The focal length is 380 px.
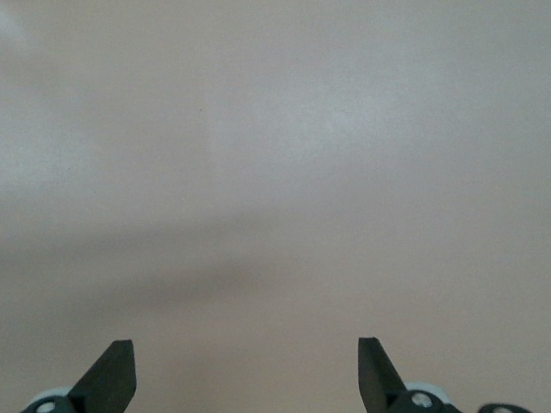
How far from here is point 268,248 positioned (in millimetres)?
660

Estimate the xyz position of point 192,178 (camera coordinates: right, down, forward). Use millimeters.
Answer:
(-141, -48, 645)

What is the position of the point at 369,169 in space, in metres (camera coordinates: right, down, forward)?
(0.158, -0.062, 0.640)

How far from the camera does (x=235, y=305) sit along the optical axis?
674 mm

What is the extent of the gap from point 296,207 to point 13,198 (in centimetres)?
49.2

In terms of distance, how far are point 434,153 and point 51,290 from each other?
27.86 inches

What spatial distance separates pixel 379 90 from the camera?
62.3cm

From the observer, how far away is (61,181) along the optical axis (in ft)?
2.12

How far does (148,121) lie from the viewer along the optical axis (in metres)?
0.63

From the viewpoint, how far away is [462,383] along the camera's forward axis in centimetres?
68.7

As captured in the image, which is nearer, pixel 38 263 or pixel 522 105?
pixel 522 105

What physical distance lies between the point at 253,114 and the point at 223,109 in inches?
1.95

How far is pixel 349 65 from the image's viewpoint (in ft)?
2.03

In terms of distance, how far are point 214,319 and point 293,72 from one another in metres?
0.45

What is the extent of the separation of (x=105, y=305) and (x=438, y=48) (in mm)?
715

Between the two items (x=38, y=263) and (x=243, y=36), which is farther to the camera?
(x=38, y=263)

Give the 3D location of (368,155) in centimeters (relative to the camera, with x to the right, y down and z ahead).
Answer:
(15.5, -8.5, 63.7)

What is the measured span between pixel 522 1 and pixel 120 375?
29.48 inches

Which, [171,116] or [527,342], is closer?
[171,116]

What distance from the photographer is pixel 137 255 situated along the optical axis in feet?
2.18

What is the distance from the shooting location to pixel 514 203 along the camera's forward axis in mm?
642
